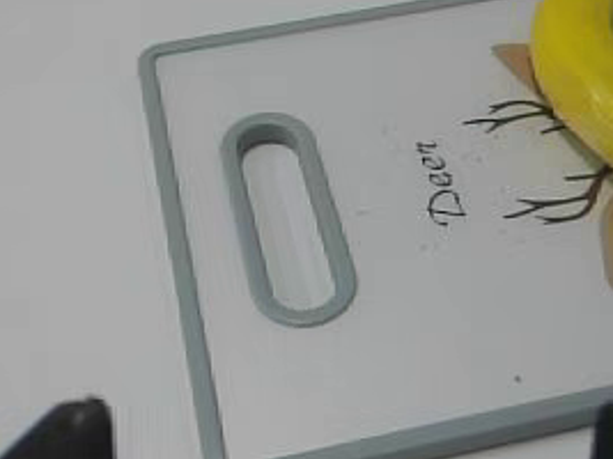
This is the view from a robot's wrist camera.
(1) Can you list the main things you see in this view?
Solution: A cutting board, a yellow object, dark gripper tips
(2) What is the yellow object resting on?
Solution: The yellow object is on the white board with the grey edge.
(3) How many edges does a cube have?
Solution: Twelve
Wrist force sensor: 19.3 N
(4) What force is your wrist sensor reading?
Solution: 19.3 N
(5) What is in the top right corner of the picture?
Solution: A shiny yellow object, partly in view
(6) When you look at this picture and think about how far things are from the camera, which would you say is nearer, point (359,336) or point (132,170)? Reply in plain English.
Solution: Point (359,336).
